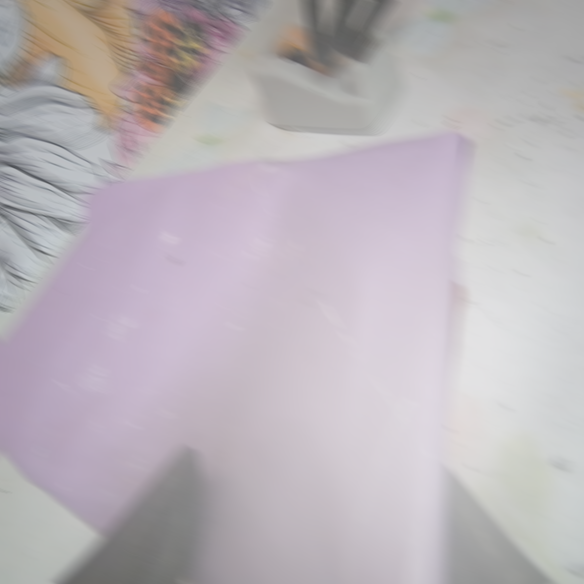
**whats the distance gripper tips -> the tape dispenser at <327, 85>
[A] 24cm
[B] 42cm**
[A]

